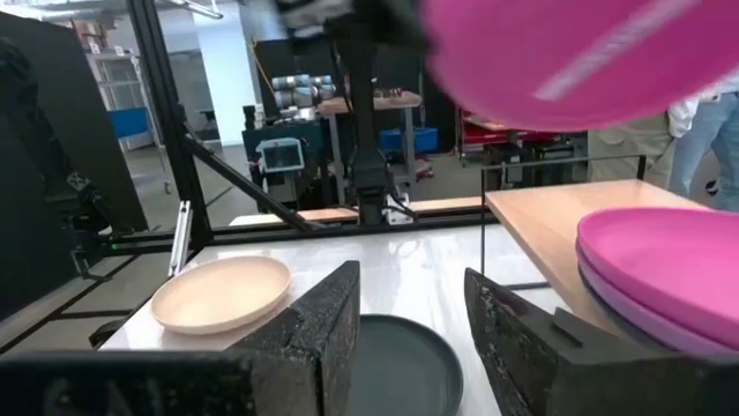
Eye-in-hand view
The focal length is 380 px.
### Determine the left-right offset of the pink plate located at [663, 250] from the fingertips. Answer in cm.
Right: 18.6 centimetres

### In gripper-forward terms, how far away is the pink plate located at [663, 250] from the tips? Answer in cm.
About 12.9 centimetres

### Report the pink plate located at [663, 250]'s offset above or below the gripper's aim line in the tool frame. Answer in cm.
Down: 5.7 centimetres

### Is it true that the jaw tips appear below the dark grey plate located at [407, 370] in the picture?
No

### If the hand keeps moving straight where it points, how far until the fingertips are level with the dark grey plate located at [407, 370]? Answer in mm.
About 201 millimetres

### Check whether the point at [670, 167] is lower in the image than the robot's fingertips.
No

